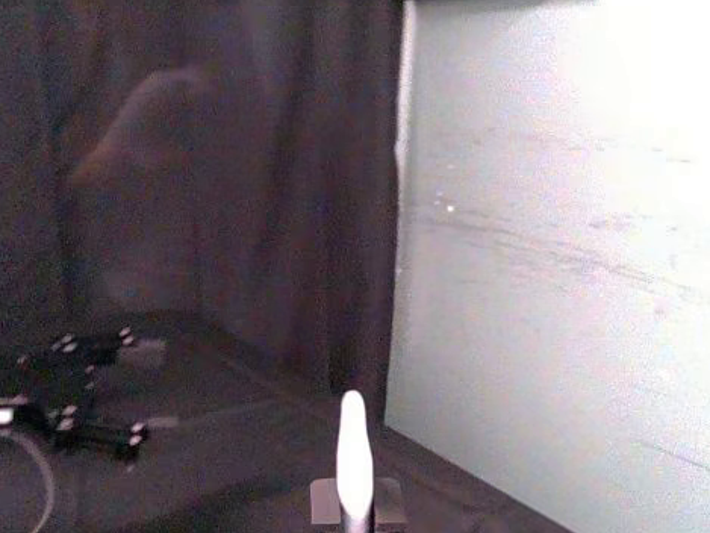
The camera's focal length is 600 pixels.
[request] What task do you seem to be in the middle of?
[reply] Unclear; possibly holding or approaching a pale-tipped object
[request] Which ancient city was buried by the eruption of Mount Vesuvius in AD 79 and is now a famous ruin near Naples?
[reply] Pompeii
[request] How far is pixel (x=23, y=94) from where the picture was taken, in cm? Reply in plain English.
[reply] Pixel (x=23, y=94) appears at a camera distance of 70.5 cm.
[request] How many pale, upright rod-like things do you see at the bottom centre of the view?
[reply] There is one.
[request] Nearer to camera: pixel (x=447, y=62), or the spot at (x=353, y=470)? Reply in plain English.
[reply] Weighing pixel (x=447, y=62) against the spot at (x=353, y=470) for camera distance, the nearer is the spot at (x=353, y=470).
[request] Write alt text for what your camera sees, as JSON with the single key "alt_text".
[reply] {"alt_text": "A pale rounded tip pointing up in front of a dark draped cloth, with a light scuffed panel on the right and black mechanical parts at the lower left."}
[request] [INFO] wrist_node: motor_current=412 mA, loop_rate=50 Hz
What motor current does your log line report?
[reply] 412 mA
